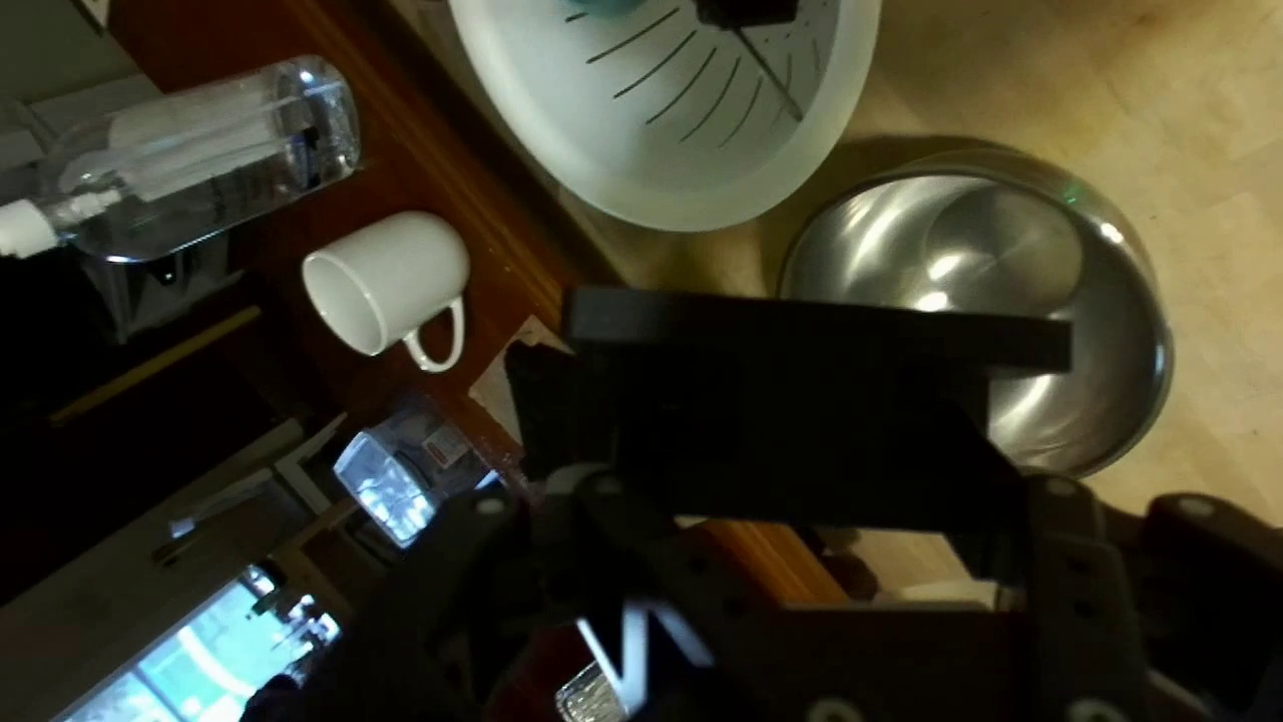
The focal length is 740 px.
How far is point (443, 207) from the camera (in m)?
0.556
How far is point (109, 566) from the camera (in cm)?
349.2
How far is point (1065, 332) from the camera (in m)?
0.137
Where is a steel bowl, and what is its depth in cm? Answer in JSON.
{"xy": [973, 234], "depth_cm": 49.1}
